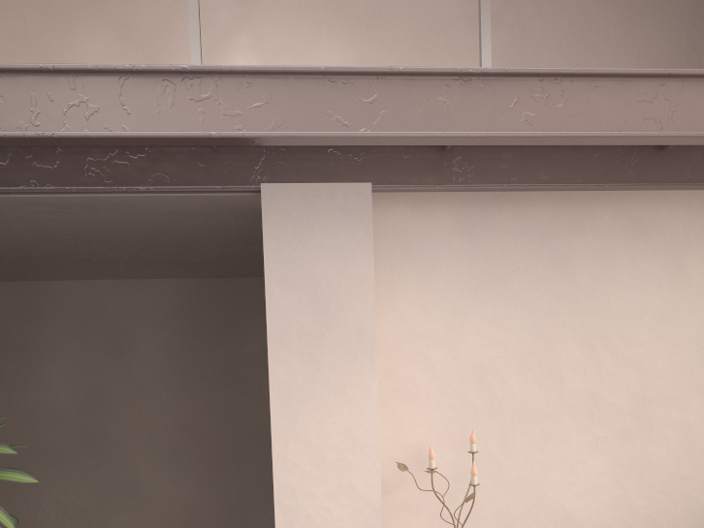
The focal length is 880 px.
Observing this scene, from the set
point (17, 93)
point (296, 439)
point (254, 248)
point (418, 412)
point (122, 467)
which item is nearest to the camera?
point (17, 93)

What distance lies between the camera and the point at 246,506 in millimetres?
5634

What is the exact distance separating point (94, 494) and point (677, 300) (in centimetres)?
384

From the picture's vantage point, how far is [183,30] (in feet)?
17.8

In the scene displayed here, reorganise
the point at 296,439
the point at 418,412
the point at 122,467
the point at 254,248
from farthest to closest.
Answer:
1. the point at 122,467
2. the point at 254,248
3. the point at 418,412
4. the point at 296,439

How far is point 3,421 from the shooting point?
5606 millimetres

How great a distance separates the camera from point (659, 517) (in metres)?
3.42

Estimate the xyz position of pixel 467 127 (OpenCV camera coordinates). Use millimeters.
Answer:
(356, -404, 2840)

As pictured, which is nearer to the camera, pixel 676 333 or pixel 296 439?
pixel 296 439

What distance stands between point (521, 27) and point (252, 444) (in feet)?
9.89

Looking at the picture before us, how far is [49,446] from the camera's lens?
5.60 metres

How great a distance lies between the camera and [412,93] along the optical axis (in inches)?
112

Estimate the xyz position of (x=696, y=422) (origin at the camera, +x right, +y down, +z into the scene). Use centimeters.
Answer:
(140, 63, 348)

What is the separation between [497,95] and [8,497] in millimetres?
4262

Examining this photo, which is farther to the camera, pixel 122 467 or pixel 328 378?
pixel 122 467

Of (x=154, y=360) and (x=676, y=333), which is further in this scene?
(x=154, y=360)

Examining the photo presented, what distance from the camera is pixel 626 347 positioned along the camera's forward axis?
3.51 m

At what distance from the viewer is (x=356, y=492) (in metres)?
3.17

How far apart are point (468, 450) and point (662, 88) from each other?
1.45 metres

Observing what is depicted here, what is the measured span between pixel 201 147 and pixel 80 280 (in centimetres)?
263

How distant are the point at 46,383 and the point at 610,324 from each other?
3712 mm

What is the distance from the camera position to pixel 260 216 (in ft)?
12.8

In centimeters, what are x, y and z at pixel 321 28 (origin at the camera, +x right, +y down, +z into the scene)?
(-17, -131, 549)
